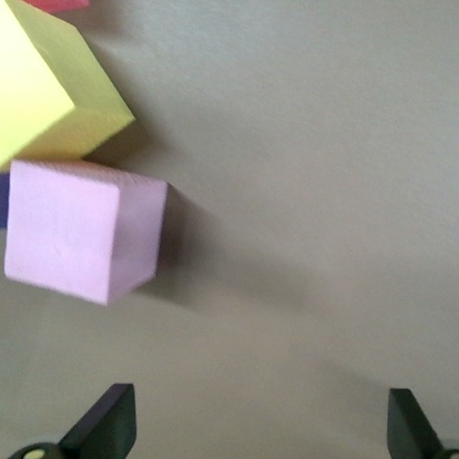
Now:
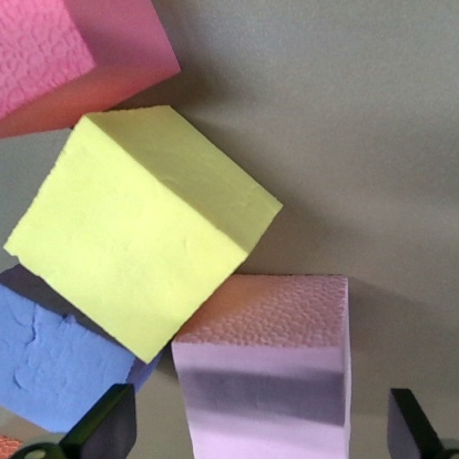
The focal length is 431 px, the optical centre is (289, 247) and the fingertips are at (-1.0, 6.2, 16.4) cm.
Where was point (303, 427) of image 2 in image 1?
[85, 248]
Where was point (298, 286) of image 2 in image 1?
[127, 174]
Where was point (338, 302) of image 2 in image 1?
[144, 183]
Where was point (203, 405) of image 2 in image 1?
[21, 215]
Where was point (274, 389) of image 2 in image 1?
[71, 213]
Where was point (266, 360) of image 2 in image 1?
[71, 187]
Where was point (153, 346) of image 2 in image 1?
out of view
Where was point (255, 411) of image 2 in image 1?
[55, 228]
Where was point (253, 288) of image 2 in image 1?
[94, 166]
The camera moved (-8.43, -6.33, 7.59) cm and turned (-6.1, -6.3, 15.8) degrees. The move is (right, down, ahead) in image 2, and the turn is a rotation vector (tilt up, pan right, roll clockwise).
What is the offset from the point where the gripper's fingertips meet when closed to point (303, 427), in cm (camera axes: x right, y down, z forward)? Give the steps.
Same point in image 1: (85, 248)
Lens distortion: small
Without the rotation = (85, 248) rotated by (6.1, 6.3, -15.8) degrees = (141, 250)
Disparity in y = 250 - 427 = -177 px
Pixels from centre = 250 - 247 = 3 px
Depth = (focal length · move down - pixels from centre · move ahead) / disparity = (431 · (-6.33) - 3 · 7.59) / (-177) = (-2728.23 - 22.77) / (-177) = -2751 / (-177) = 15.5 cm
Right of the camera = (x - centre x) · depth / focal length = (303 - 289) · 15.5 / 431 = 0.5 cm
Down from the camera = (y - centre y) · depth / focal length = (427 - 247) · 15.5 / 431 = 6.5 cm
From the fingertips = (right, down, depth) - fingertips = (0.5, 6.5, 15.5) - (-1.0, 6.2, 16.4) = (1.5, 0.3, -0.9) cm
Between the fingers? yes
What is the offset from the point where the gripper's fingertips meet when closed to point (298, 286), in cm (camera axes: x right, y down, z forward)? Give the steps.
Same point in image 1: (127, 174)
Lens distortion: small
Without the rotation = (127, 174) rotated by (6.1, 6.3, -15.8) degrees = (157, 170)
Disparity in x = 157 - 298 = -141 px
Pixels from centre = 157 - 289 = -132 px
Depth = (focal length · move right - pixels from centre · move ahead) / disparity = (431 · (-8.43) - (-132) · 7.59) / (-141) = (-3633.33 - (-1001.88)) / (-141) = -2631.45 / (-141) = 18.7 cm
Right of the camera = (x - centre x) · depth / focal length = (298 - 289) · 18.7 / 431 = 0.4 cm
Down from the camera = (y - centre y) · depth / focal length = (286 - 247) · 18.7 / 431 = 1.7 cm
From the fingertips = (right, down, depth) - fingertips = (0.4, 1.7, 18.7) - (-1.0, 6.2, 16.4) = (1.4, -4.5, 2.3) cm
Between the fingers? no
